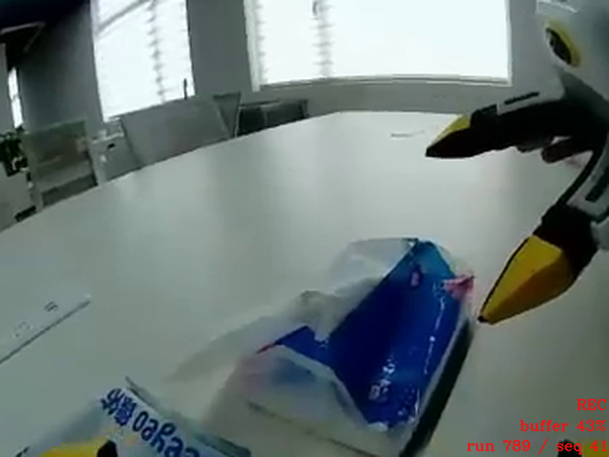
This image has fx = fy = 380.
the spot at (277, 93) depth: 260 cm
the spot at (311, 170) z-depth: 70 cm
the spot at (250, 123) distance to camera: 222 cm
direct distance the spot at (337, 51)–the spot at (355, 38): 15 cm
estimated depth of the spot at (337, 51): 227 cm
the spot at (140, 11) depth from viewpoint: 320 cm
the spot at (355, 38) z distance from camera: 217 cm
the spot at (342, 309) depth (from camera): 18 cm
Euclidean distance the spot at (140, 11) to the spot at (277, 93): 208 cm
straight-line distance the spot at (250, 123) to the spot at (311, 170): 164 cm
